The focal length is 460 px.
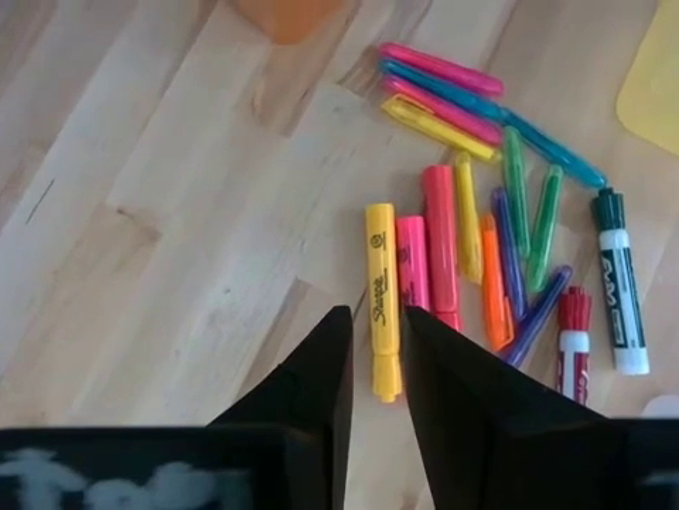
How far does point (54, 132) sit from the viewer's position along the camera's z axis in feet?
0.95

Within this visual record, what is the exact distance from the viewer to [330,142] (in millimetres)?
304

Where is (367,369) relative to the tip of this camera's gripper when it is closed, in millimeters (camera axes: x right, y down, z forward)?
(7, 54, 182)

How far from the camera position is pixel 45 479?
36 mm

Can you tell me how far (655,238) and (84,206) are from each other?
38.0 centimetres

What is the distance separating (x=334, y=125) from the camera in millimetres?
306

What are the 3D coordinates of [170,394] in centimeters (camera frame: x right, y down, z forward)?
(-10.3, 8.5, 28.0)

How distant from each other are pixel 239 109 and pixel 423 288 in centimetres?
16.6

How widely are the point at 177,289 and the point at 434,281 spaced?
0.16m

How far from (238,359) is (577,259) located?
9.17 inches

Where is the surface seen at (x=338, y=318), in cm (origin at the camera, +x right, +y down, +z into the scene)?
(0.0, 1.3, 9.8)

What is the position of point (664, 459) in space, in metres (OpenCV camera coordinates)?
(0.025, 0.016, 0.035)

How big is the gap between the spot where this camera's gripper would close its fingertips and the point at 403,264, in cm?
18.0

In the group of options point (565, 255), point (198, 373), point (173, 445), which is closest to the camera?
point (173, 445)

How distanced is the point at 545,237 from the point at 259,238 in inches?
7.34

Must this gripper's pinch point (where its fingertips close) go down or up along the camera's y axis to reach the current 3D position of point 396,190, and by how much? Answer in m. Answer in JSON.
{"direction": "up", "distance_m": 0.060}

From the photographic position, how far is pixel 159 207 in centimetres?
29.1

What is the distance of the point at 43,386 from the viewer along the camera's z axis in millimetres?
275

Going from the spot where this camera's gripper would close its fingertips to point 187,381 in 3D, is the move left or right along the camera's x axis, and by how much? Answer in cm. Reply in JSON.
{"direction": "left", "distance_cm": 10.4}

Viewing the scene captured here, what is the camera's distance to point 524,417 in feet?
0.20

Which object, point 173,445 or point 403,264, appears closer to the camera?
point 173,445

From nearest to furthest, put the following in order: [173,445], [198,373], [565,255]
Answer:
[173,445] < [198,373] < [565,255]

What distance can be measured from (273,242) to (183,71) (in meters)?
0.13

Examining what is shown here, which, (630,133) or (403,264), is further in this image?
(630,133)

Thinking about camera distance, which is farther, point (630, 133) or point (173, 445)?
point (630, 133)

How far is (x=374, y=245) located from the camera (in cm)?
28.5

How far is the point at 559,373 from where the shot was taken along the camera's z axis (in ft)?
0.98
